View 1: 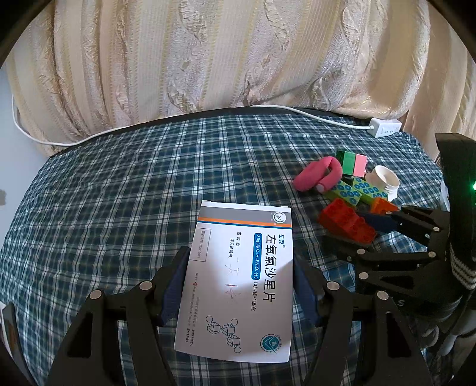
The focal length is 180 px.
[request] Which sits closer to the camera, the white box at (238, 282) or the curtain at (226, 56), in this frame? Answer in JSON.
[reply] {"answer": "white box"}
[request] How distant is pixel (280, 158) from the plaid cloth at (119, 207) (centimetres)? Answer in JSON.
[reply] {"answer_cm": 23.5}
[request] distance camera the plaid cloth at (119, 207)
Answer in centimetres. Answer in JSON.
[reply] {"answer_cm": 20.0}
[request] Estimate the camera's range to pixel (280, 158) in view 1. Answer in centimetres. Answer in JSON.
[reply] {"answer_cm": 26.2}
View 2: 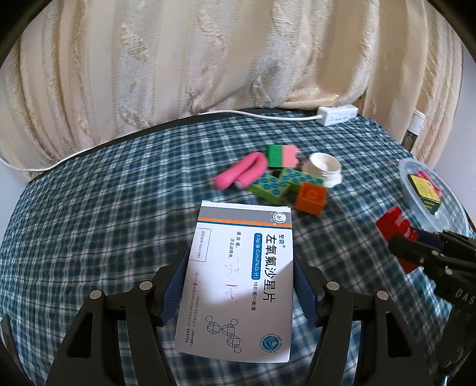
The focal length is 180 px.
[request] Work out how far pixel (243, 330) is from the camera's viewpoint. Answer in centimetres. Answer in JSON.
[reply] {"answer_cm": 7.7}
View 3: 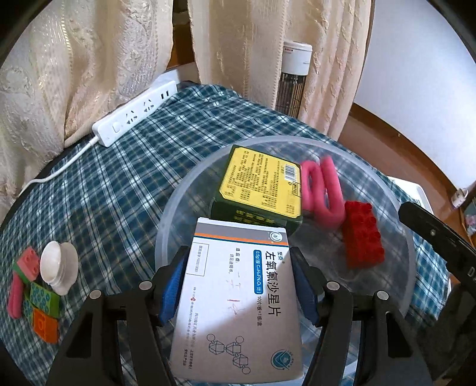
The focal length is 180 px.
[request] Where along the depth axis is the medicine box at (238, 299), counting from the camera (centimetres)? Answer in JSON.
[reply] {"answer_cm": 8.5}
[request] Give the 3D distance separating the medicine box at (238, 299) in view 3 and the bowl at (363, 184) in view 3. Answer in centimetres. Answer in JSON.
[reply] {"answer_cm": 18.1}
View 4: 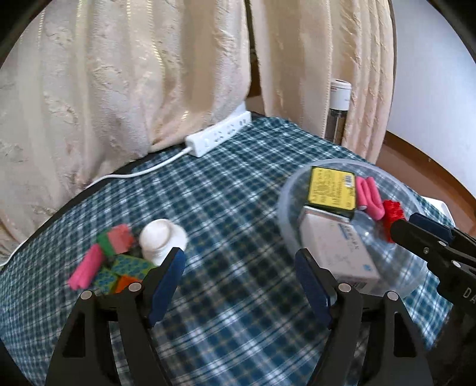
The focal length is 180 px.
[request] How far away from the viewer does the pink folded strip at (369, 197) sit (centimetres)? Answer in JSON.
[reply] {"answer_cm": 21.5}
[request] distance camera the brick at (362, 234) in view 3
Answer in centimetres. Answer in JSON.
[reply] {"answer_cm": 13.0}
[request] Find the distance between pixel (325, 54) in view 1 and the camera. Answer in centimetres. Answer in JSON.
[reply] {"answer_cm": 23.9}
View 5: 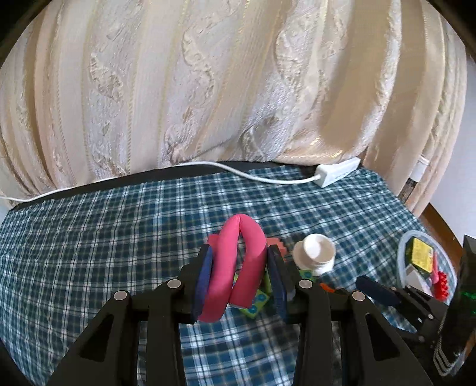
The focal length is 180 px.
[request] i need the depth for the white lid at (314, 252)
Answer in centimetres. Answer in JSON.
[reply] {"answer_cm": 22.2}
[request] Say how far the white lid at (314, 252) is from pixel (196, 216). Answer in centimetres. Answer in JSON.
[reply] {"answer_cm": 18.5}
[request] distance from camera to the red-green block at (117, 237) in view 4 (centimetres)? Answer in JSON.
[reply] {"answer_cm": 19.5}
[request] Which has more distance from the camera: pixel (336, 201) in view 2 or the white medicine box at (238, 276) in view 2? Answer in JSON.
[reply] {"answer": "pixel (336, 201) in view 2"}
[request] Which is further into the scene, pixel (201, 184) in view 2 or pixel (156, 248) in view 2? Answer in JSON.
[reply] {"answer": "pixel (201, 184) in view 2"}
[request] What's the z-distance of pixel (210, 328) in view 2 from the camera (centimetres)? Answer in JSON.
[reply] {"answer_cm": 7.7}
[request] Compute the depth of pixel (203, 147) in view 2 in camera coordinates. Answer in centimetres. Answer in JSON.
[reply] {"answer_cm": 31.4}
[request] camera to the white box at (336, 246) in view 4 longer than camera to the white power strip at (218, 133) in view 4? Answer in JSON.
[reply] {"answer": false}
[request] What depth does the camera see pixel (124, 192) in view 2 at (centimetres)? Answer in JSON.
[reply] {"answer_cm": 24.1}
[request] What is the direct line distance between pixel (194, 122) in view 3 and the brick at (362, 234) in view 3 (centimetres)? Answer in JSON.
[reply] {"answer_cm": 26.9}
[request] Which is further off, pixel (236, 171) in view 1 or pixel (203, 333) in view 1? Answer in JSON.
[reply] {"answer": "pixel (236, 171) in view 1"}
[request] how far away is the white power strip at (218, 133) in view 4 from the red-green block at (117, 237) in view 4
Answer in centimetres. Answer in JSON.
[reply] {"answer_cm": 28.9}
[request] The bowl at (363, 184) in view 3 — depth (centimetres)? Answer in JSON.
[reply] {"answer_cm": 17.2}
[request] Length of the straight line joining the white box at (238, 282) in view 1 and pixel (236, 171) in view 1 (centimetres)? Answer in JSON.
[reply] {"answer_cm": 17.0}
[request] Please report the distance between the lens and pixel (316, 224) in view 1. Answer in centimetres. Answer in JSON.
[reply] {"answer_cm": 18.4}
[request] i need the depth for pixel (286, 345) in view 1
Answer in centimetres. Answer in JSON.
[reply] {"answer_cm": 7.0}
